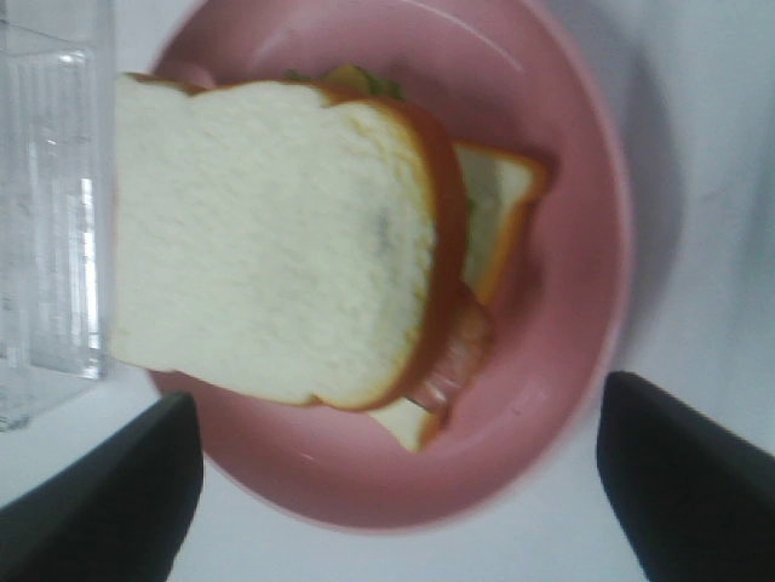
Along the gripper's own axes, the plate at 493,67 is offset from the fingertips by 0.036 m right, 0.063 m up and 0.101 m forward.
